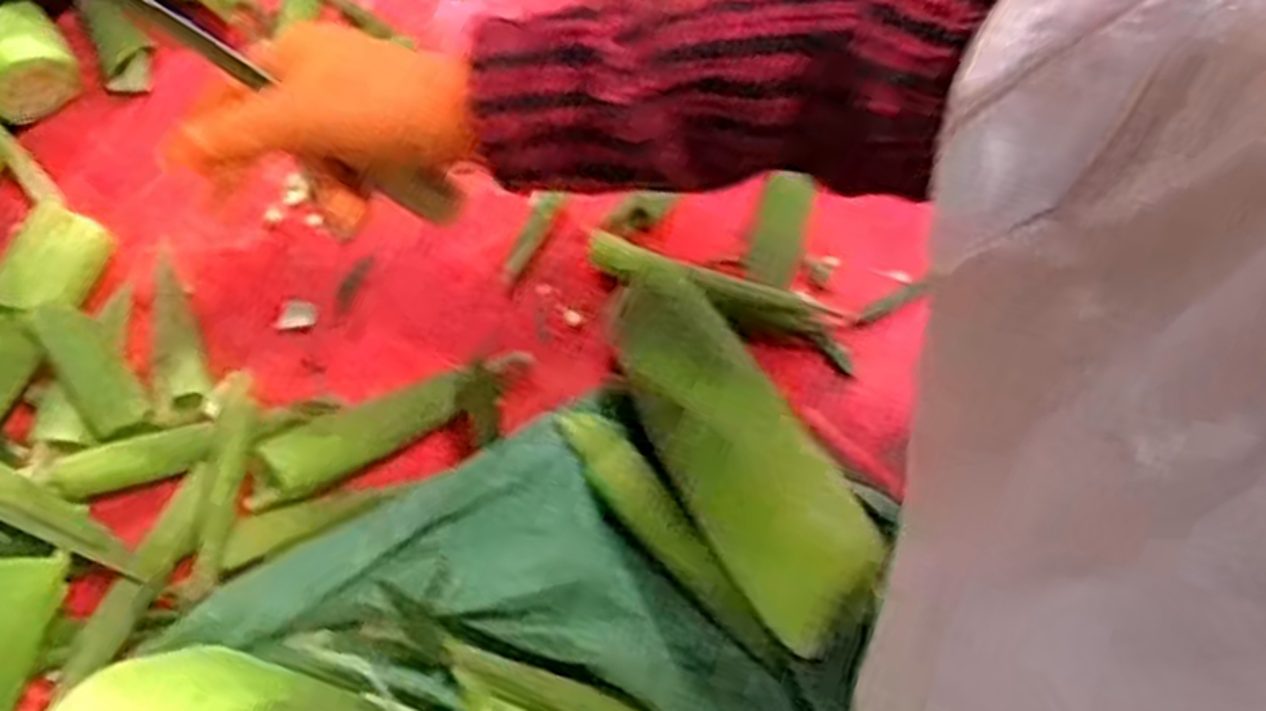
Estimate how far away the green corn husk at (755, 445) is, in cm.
57.3
